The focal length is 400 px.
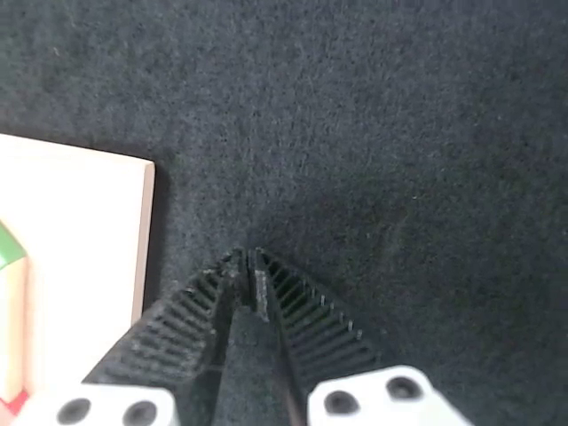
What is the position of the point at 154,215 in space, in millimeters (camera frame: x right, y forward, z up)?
(-38, 122, -3)

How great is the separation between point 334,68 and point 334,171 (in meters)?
0.03

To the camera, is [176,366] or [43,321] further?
[43,321]

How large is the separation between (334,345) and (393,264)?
0.04 m

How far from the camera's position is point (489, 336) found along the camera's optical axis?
12.6 centimetres

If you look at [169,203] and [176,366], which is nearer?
[176,366]

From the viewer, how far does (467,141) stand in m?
0.11

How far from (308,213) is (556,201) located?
7.1 centimetres

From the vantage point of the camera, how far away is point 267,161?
0.12 metres

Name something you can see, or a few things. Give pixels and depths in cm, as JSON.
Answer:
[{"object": "tray", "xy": [81, 231], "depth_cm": 12.2}]

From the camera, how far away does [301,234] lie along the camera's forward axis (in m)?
0.12

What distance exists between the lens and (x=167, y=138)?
0.12 m

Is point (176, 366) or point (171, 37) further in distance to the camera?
point (171, 37)

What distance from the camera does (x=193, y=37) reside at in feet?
0.37

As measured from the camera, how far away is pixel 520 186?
0.12 meters

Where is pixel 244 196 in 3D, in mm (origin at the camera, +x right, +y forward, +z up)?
(-10, 120, 3)

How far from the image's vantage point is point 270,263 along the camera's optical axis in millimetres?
118

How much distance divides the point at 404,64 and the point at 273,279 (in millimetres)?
69
